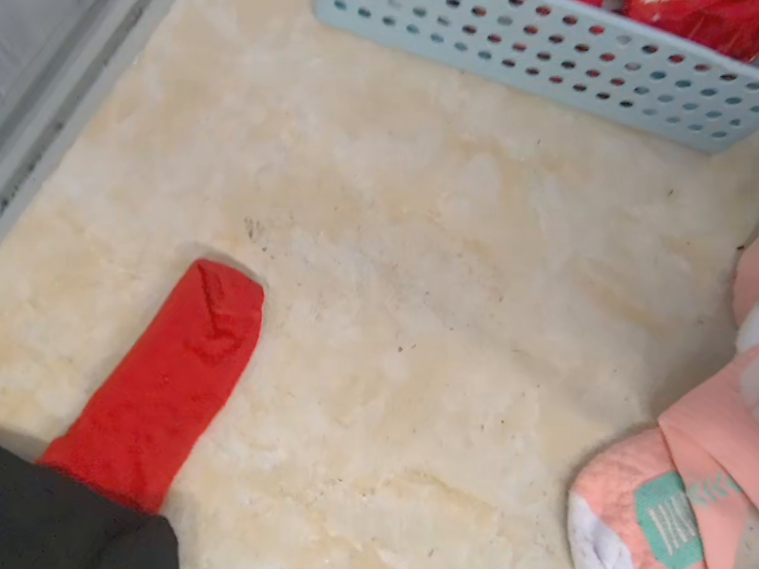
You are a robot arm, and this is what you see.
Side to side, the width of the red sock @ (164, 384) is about five centimetres.
